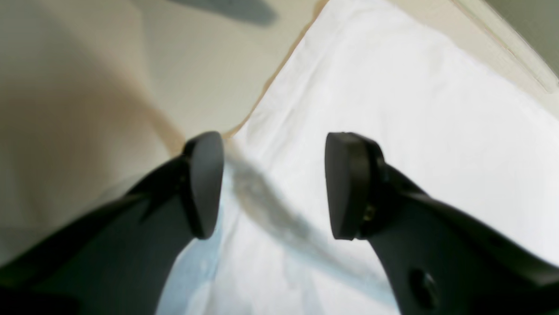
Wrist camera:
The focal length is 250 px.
Which one's nearer, point 204,121 or point 540,208?
Answer:
point 204,121
Please tell me whether point 240,85 or point 359,65 is farther from the camera.
Answer:
point 359,65
At what distance from the camera does point 374,291 appear in centimeters? Just the number.
Answer:
19.6
What depth would a depth sensor at the camera report for the T-shirt at 396,106 in centimeters? Just the number.
Answer:
27.3
So how far is the T-shirt at 396,106 from point 204,121 in centimeters? Just the number.
Answer:
20.0
Under 37 centimeters from the camera, point 234,163? Reply YES or NO.
Answer:
YES
Tell me if point 479,166 is beyond 50 centimeters from the camera. Reply YES or NO.
Answer:
NO
